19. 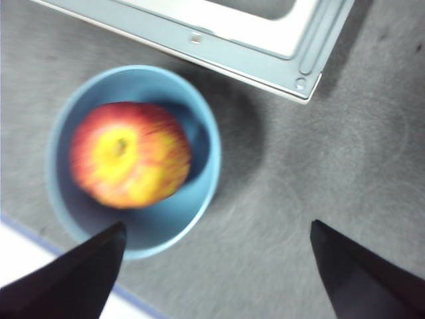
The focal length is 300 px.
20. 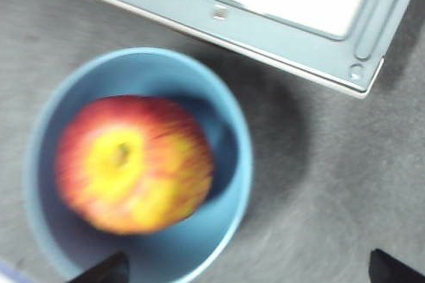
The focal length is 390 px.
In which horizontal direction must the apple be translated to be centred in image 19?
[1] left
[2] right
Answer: [2]
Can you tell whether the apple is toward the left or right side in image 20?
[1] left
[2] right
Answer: [1]
